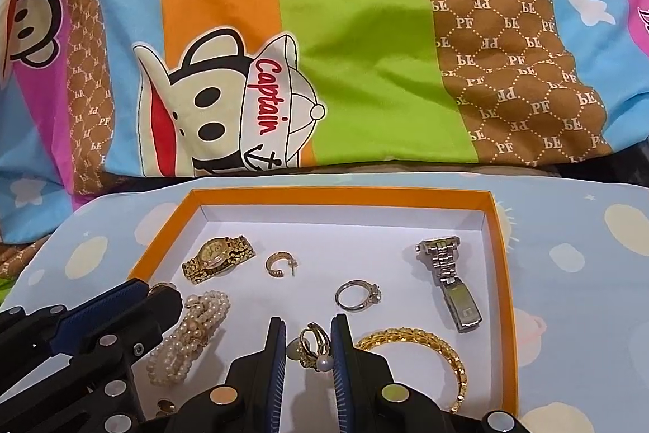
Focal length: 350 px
Along its longest axis, the gold watch at pixel (218, 254) measures 5 cm.
Going straight from the silver watch at pixel (441, 249) to the bedsheet at pixel (597, 343) covers 10 cm.
Comparing the gold watch at pixel (218, 254) and the silver watch at pixel (441, 249), the more distant object is the gold watch.
The bedsheet at pixel (597, 343) has a depth from the camera of 13 cm.
